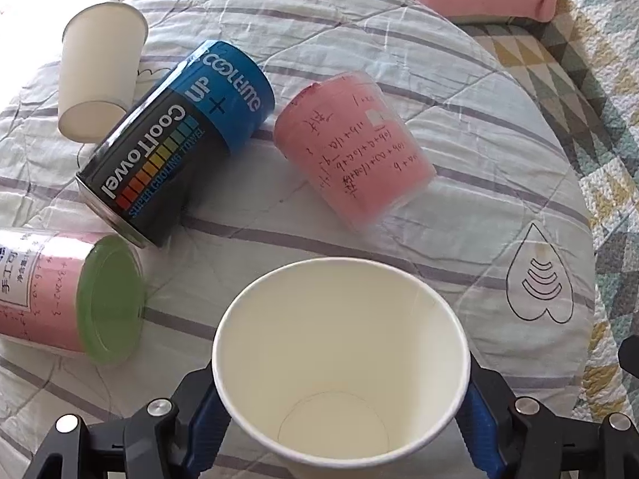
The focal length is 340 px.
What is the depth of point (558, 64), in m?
0.799
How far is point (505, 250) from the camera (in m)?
0.206
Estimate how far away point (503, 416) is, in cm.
6.9
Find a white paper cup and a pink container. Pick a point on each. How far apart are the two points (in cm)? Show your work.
White paper cup: at (104, 36), depth ≈ 15.7 cm
Pink container: at (340, 132), depth ≈ 15.3 cm
Gap across the image ≈ 18.1 cm
Depth gap = 15.7 - 15.3 = 0.4 cm
Total distance = sqrt(gap across the image^2 + depth gap^2) = sqrt(18.1^2 + 0.4^2) = 18.1 cm
